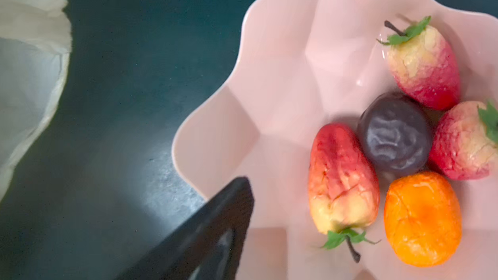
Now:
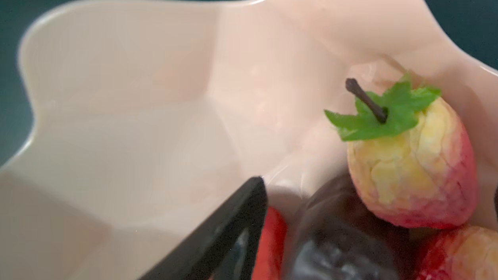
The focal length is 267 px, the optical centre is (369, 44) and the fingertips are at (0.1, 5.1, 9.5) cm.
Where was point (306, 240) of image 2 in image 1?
[370, 117]
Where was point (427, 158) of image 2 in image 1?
[429, 46]
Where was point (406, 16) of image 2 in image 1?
out of view
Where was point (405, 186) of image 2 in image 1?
[421, 62]
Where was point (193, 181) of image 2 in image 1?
[296, 108]
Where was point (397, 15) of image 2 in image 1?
out of view
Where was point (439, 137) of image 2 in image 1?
[433, 37]
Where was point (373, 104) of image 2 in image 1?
[399, 31]
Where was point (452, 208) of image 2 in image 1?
[445, 73]
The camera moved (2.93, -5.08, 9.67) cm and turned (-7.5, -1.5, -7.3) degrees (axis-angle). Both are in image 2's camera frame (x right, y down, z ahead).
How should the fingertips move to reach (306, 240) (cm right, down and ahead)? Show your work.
Match in image 1: (370, 117)
Lens distortion: small
Without the rotation = (370, 117) rotated by (7.5, 1.5, 7.3) degrees = (370, 81)
Disparity in y = 81 − 240 = -159 px
Pixels from centre = 81 − 44 = 37 px
Depth = (focal length × move down − pixels from centre × move ahead) ÷ disparity = (267 × (-5.08) − 37 × 9.67) ÷ (-159) = (-1356.36 − 357.79) ÷ (-159) = -1714.15 ÷ (-159) = 10.8 cm
Right of the camera ≈ -2.6 cm
Down from the camera ≈ 7.4 cm
From the fingertips = (right, down, depth) − fingertips = (-2.6, 7.4, 10.8) − (0.1, 5.1, 9.5) = (-2.7, 2.3, 1.3) cm
Between the fingers? no
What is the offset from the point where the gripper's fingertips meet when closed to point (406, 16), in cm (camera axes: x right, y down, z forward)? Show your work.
Match in image 1: out of view, so can't triangulate
Depth by eye ≈ 10.9 cm
Right of the camera = (x − centre x) × depth ÷ focal length = (406 − 369) × 10.9 ÷ 267 = 1.5 cm
Down from the camera = (y − centre y) × depth ÷ focal length = (16 − 44) × 10.9 ÷ 267 = -1.1 cm
From the fingertips = (right, down, depth) − fingertips = (1.5, -1.1, 10.9) − (0.1, 5.1, 9.5) = (1.4, -6.2, 1.4) cm
Between the fingers? no
